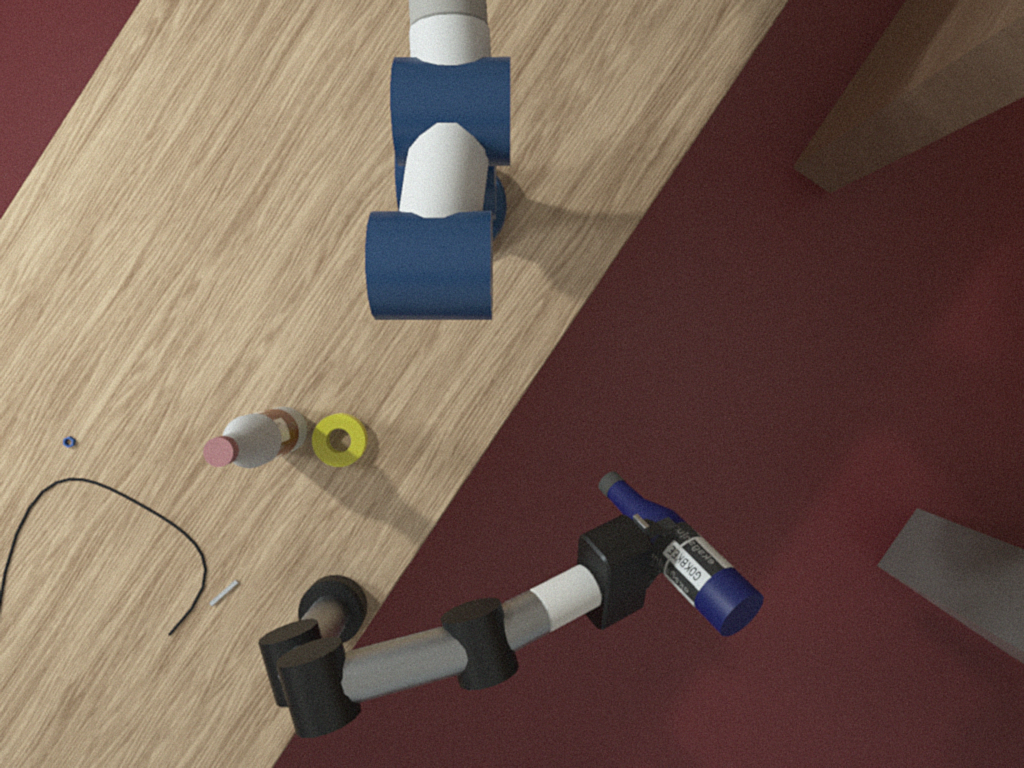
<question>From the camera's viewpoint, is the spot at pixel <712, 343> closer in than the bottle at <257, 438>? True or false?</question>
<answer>False</answer>
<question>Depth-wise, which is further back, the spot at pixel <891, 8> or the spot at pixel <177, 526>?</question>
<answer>spot at pixel <891, 8></answer>
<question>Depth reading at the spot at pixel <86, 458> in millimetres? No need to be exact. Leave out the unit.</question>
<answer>1029</answer>
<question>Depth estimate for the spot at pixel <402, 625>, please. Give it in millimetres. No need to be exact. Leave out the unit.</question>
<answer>1692</answer>
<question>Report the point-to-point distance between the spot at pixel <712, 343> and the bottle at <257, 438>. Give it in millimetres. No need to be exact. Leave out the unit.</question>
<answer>1075</answer>
